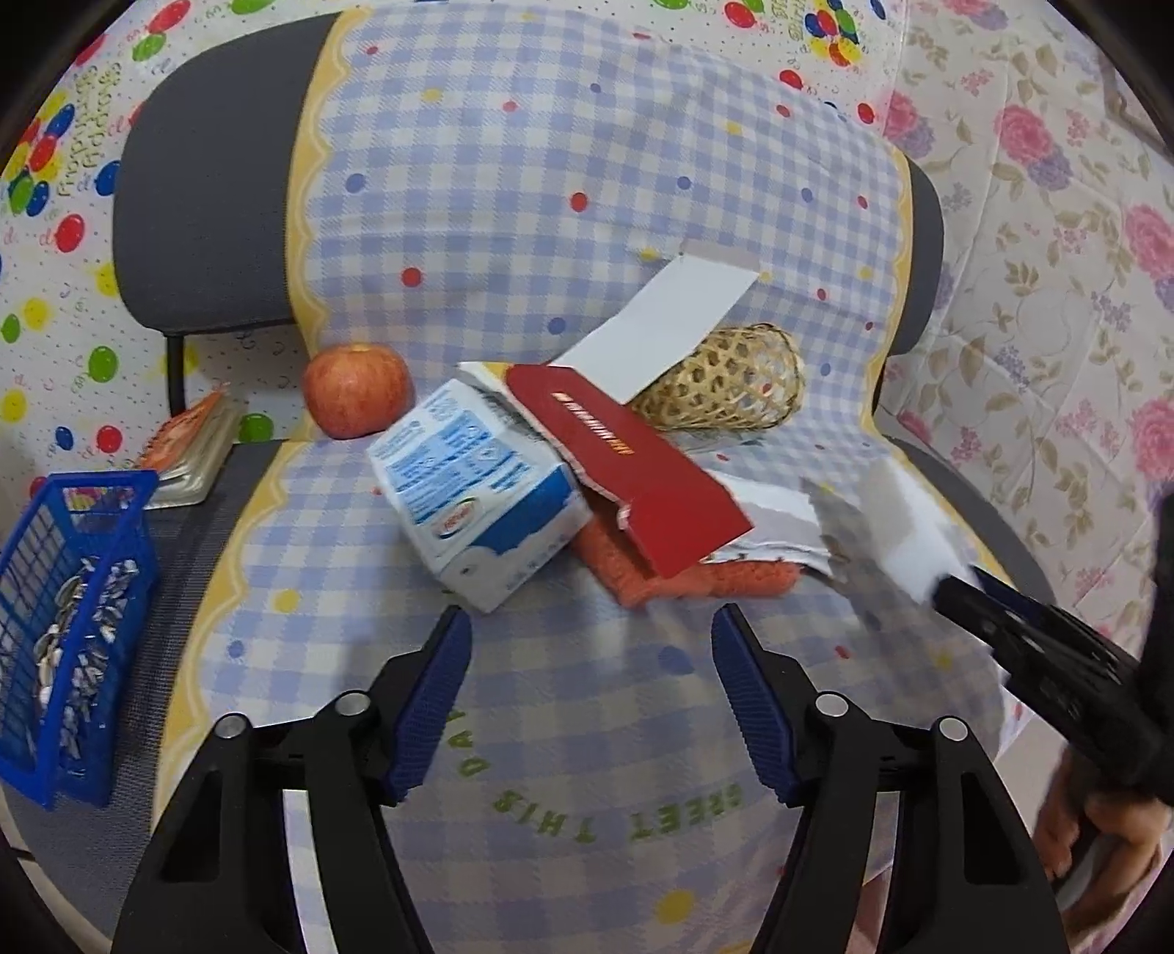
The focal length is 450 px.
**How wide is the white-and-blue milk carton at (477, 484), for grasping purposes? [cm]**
6.9cm

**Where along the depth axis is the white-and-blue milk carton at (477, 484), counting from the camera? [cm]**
18.1cm

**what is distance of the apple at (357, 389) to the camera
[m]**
0.265m

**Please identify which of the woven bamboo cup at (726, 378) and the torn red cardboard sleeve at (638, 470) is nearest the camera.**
The torn red cardboard sleeve

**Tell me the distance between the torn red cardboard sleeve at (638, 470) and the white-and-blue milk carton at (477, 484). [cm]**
6.8cm

